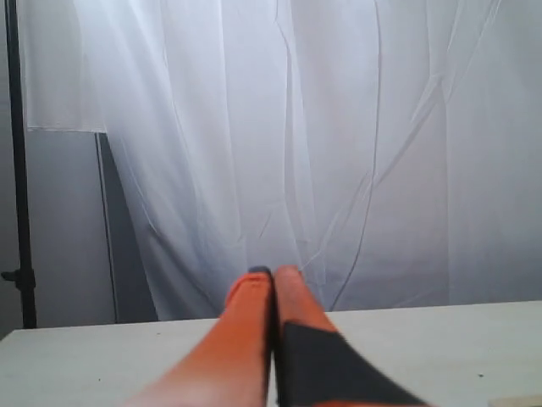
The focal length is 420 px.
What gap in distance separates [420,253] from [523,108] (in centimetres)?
33.7

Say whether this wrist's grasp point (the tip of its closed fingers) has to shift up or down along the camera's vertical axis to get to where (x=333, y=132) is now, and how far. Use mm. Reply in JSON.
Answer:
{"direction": "up", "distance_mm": 133}

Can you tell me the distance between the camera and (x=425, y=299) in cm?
86.9

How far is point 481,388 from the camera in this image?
506 millimetres

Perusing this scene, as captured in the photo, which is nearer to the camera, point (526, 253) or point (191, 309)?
point (526, 253)

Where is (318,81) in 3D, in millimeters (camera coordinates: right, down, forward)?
(92, -197, 800)

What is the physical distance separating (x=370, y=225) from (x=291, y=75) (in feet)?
1.101

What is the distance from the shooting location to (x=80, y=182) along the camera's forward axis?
1.002m

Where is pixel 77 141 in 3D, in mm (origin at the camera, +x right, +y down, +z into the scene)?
(-444, -100, 970)

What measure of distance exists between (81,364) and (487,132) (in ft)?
2.635

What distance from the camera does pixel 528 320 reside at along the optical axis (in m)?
0.667

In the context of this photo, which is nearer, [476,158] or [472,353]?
[472,353]

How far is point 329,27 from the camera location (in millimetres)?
781

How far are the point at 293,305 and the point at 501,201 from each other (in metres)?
0.864

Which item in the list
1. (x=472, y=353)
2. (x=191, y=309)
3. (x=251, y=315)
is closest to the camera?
(x=251, y=315)

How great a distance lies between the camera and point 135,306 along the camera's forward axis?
3.561 ft

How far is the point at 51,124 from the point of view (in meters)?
0.926

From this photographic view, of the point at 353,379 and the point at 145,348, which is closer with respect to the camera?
the point at 353,379

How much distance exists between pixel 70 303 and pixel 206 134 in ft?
1.880

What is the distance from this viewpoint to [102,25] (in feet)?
2.742

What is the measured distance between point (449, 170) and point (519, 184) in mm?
138

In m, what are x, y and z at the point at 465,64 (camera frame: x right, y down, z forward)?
(0.366, -0.224, 0.789)

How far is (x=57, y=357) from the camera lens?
2.065ft

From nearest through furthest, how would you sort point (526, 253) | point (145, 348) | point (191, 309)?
point (145, 348) → point (526, 253) → point (191, 309)

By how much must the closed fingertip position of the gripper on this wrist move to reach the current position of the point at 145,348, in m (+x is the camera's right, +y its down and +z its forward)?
(-0.192, 0.218, 0.523)

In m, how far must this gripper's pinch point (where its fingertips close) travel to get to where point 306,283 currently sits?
0.784

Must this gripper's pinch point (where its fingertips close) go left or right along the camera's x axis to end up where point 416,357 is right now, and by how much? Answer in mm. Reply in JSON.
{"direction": "right", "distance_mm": 200}
